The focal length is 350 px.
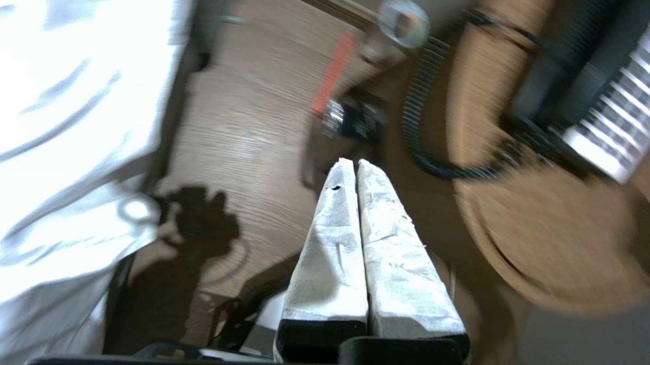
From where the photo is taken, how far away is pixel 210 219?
0.839 metres

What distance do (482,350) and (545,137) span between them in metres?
1.023

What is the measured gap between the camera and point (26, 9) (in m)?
0.211

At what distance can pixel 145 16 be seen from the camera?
28.1cm

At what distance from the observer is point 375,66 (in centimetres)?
95.5

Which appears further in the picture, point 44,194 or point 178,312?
point 178,312

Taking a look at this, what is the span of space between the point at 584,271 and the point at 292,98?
2.312ft

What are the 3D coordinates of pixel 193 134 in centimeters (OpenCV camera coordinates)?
(-31.3, -11.6, 82.0)

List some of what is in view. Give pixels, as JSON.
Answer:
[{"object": "cord", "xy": [411, 114]}]

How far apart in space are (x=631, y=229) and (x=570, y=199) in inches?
3.95

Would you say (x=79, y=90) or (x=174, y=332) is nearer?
(x=79, y=90)

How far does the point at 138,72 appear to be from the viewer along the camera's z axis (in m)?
0.301

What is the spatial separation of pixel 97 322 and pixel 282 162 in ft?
1.711

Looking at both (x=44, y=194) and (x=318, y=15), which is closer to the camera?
(x=44, y=194)

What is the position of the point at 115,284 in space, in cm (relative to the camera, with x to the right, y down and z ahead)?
(-38.8, 18.9, 62.8)

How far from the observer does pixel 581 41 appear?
12.14 inches

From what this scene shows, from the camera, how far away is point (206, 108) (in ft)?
2.716

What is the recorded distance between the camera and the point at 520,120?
320mm
